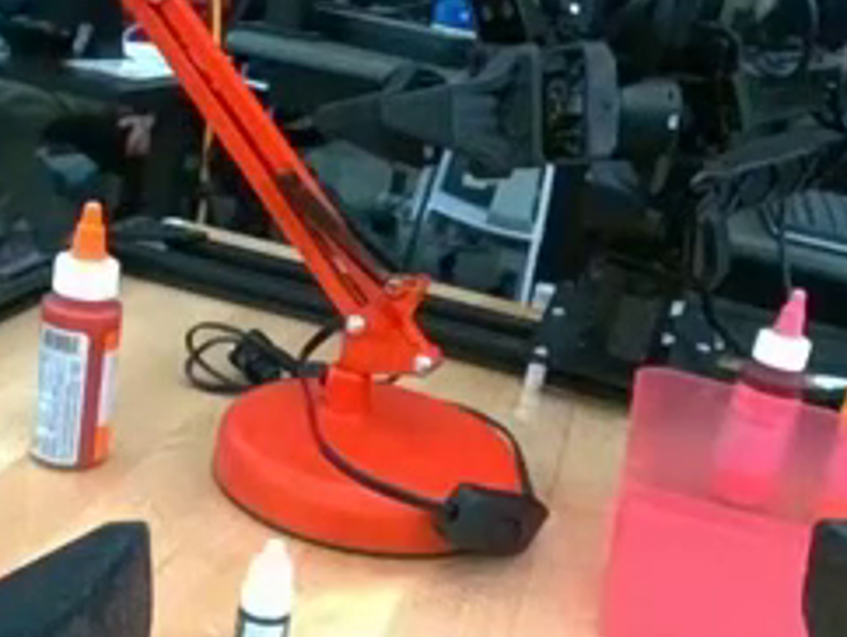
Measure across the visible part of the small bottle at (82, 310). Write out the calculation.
Physical span ≈ 11.9 cm
Opposite edges: (68, 468), (92, 203)
Span in the image = √((92 − 68)² + (468 − 203)²) = 266 px
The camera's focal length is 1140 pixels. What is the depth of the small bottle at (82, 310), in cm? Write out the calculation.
Distance from the camera = focal length × physical span / span in the image = 1140 × 11.9 / 266 = 51.0 cm
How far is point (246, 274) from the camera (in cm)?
81.0
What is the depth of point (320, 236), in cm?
54.0
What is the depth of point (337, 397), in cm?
55.7
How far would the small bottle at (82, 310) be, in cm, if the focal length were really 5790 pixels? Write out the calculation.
Distance from the camera = focal length × physical span / span in the image = 5790 × 11.9 / 266 = 259.0 cm
